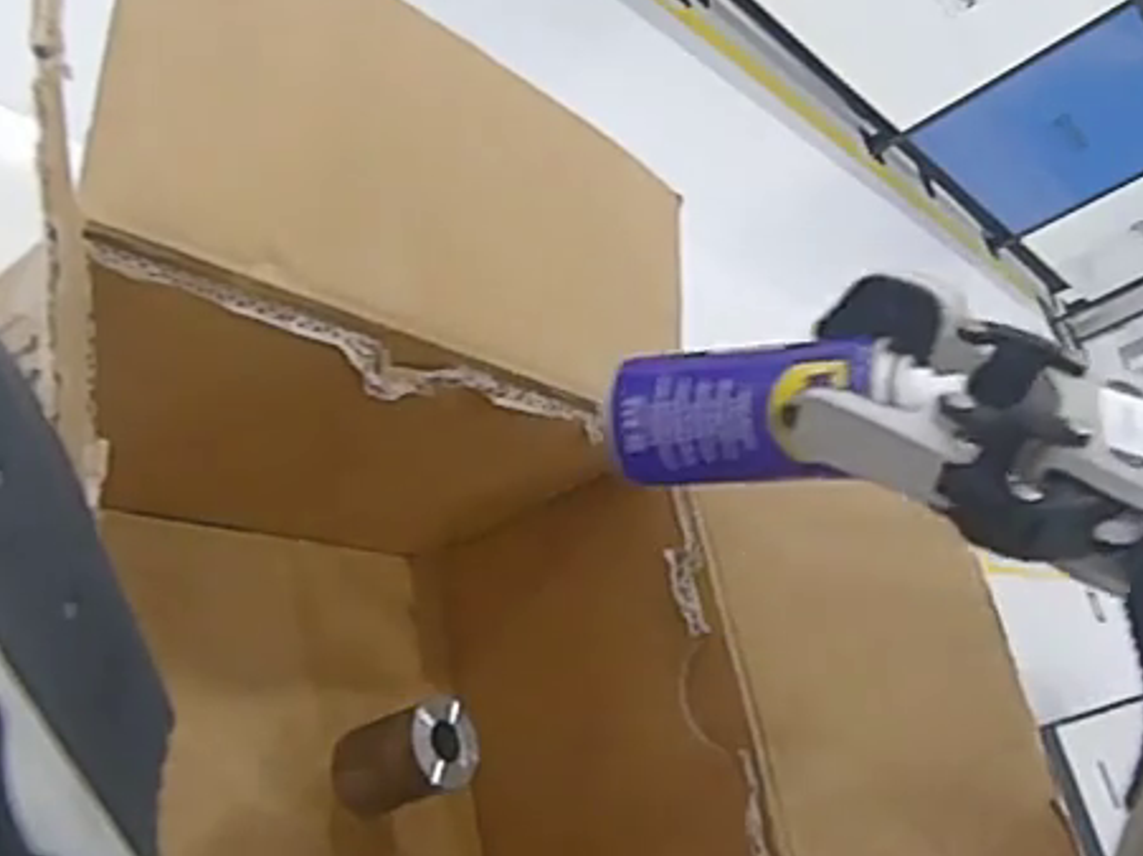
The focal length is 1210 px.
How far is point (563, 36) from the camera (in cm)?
261.4
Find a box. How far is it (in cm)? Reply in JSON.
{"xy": [282, 535], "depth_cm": 54.2}
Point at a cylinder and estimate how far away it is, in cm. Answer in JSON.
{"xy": [411, 761], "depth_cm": 48.3}
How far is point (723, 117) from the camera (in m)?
3.15
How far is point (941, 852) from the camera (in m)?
0.48
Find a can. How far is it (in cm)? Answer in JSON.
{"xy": [710, 416], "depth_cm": 39.9}
